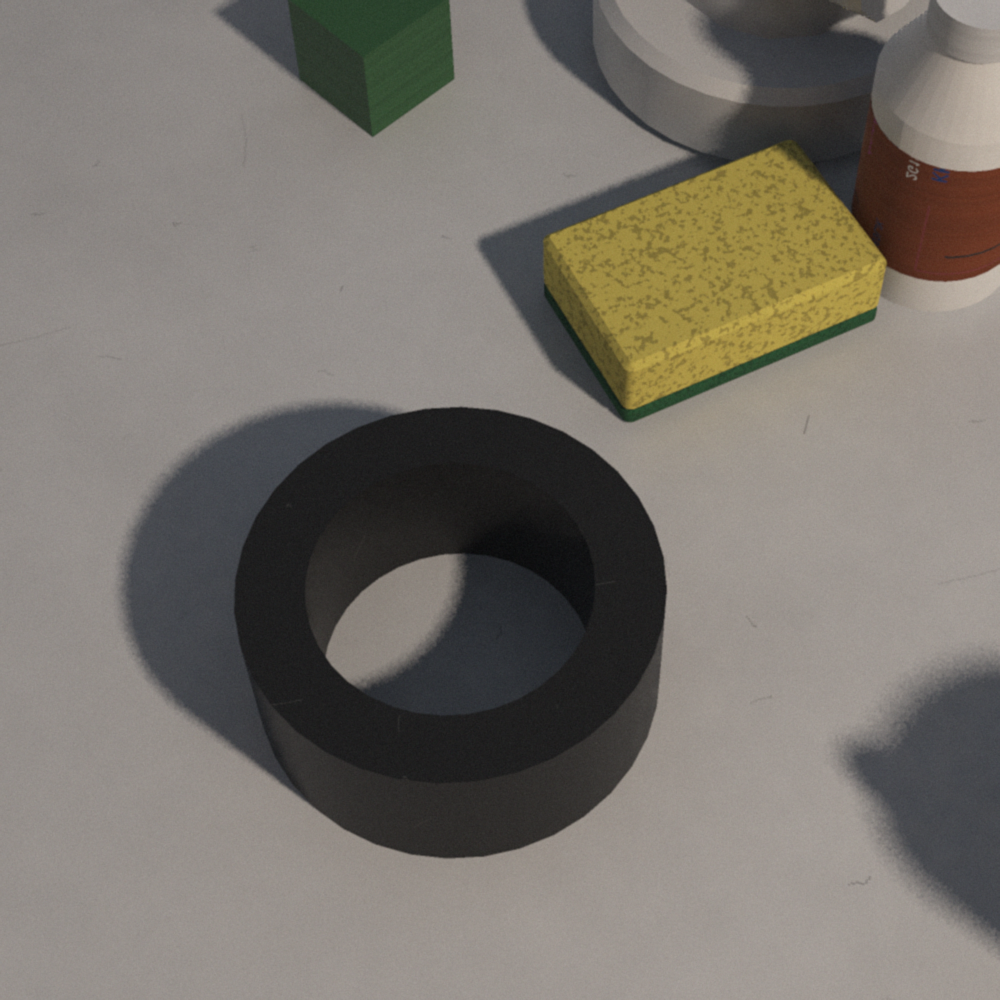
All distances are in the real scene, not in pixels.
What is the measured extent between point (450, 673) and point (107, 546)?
11.0 centimetres

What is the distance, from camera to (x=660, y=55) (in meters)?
0.66

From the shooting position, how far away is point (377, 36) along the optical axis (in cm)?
65.8

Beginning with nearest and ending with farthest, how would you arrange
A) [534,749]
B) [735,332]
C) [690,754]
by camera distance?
[534,749] < [690,754] < [735,332]

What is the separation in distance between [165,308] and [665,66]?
17.6cm

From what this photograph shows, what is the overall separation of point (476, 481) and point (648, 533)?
52 mm

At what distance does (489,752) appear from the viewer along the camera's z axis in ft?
1.68

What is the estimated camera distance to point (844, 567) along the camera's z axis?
592mm

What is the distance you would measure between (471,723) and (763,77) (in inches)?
9.75

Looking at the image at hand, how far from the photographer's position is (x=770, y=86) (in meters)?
0.65

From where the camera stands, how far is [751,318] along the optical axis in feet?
1.99

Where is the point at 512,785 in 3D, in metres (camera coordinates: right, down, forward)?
(0.003, 0.071, 0.514)

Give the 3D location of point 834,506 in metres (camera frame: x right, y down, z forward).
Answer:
(0.098, 0.002, 0.603)

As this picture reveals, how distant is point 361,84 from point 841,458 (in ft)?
0.65

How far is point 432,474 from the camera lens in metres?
0.56

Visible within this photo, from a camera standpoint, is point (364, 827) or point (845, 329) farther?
point (845, 329)

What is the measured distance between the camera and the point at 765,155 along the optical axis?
638 mm

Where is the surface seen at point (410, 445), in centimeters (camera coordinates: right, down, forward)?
(-2.4, -1.5, 56.1)

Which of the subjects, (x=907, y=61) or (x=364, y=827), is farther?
(x=907, y=61)

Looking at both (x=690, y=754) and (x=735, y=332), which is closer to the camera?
(x=690, y=754)

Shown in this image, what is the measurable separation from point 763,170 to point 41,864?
29.8 cm

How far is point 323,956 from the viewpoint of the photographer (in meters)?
0.53

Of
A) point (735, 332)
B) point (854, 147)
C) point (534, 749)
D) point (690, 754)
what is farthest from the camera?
point (854, 147)
